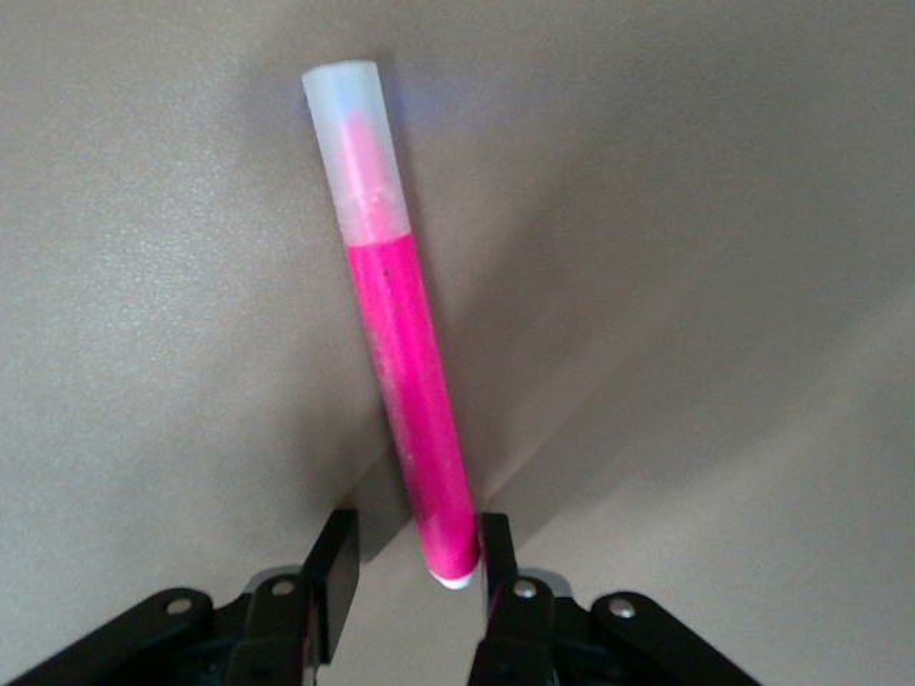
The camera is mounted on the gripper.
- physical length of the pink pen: 13.1 cm.
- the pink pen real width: 1.5 cm.
